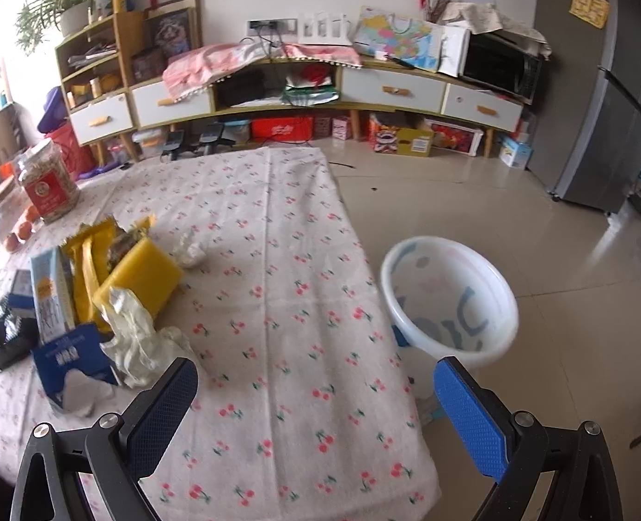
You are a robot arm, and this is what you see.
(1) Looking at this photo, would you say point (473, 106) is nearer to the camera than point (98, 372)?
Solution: No.
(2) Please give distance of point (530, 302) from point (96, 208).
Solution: 108.9 centimeters.
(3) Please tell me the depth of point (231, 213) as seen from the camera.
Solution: 37.0 centimeters.
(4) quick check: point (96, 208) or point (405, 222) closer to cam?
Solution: Point (96, 208).
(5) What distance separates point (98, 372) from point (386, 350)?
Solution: 26.9 centimeters.
